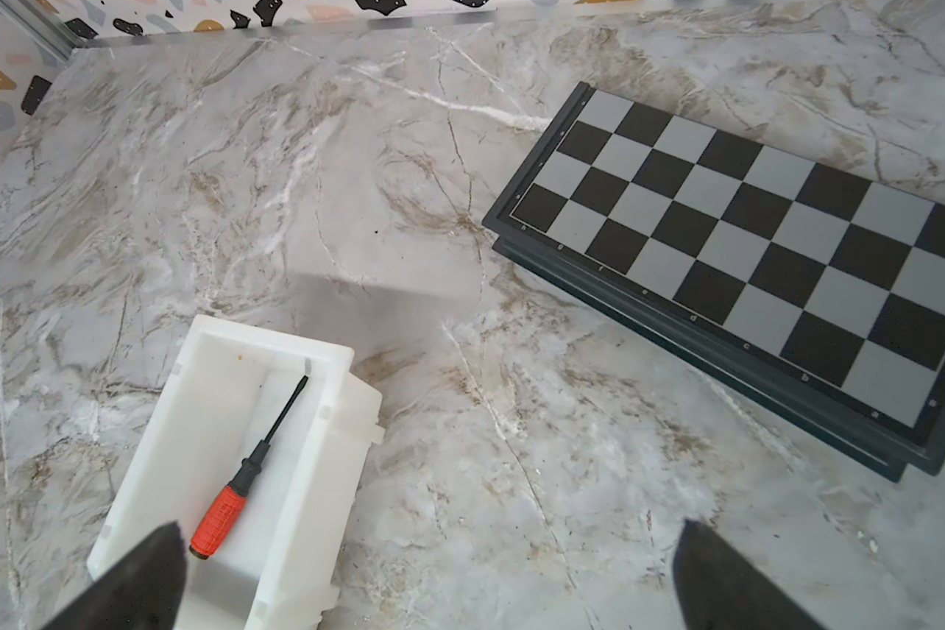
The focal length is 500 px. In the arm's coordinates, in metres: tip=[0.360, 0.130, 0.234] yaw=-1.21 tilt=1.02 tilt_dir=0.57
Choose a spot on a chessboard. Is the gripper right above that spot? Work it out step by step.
Chessboard: pixel (836, 291)
Where the gripper would land: (553, 560)
Offset right in the picture ≈ 0.160 m
Offset up in the picture ≈ 0.109 m
Picture right, in the arm's axes = (cos(yaw), sin(yaw)) = (cos(-1.21), sin(-1.21)) = (0.353, -0.936)
Picture up, in the arm's axes = (-sin(yaw), cos(yaw)) = (0.936, 0.353)
Move = offset right × picture right + offset up × picture up = 0.160 × (0.353, -0.936) + 0.109 × (0.936, 0.353) = (0.159, -0.111) m
Target = tip + move = (0.360, 0.130) + (0.159, -0.111) = (0.519, 0.019) m
Length of the move = √(0.159² + (-0.111)²) = 0.194 m
Lined up (within 0.02 m)? 0.194 ≥ 0.02, so no
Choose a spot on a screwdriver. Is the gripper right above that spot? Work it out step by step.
Screwdriver: pixel (213, 527)
Where the gripper would land: (553, 560)
Offset right in the picture ≈ -0.213 m
Offset up in the picture ≈ 0.019 m
Picture right, in the arm's axes = (cos(yaw), sin(yaw)) = (cos(-1.21), sin(-1.21)) = (0.353, -0.936)
Picture up, in the arm's axes = (-sin(yaw), cos(yaw)) = (0.936, 0.353)
Move = offset right × picture right + offset up × picture up = -0.213 × (0.353, -0.936) + 0.019 × (0.936, 0.353) = (-0.057, 0.206) m
Target = tip + move = (0.360, 0.130) + (-0.057, 0.206) = (0.303, 0.336) m
Length of the move = √((-0.057)² + 0.206²) = 0.214 m
Lined up (within 0.02 m)? 0.214 ≥ 0.02, so no
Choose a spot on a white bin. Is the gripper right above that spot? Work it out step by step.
White bin: pixel (188, 466)
Where the gripper would land: (553, 560)
Offset right in the picture ≈ -0.219 m
Offset up in the picture ≈ 0.051 m
Picture right, in the arm's axes = (cos(yaw), sin(yaw)) = (cos(-1.21), sin(-1.21)) = (0.353, -0.936)
Picture up, in the arm's axes = (-sin(yaw), cos(yaw)) = (0.936, 0.353)
Move = offset right × picture right + offset up × picture up = -0.219 × (0.353, -0.936) + 0.051 × (0.936, 0.353) = (-0.030, 0.223) m
Target = tip + move = (0.360, 0.130) + (-0.030, 0.223) = (0.330, 0.353) m
Length of the move = √((-0.030)² + 0.223²) = 0.225 m
Lined up (within 0.02 m)? 0.225 ≥ 0.02, so no
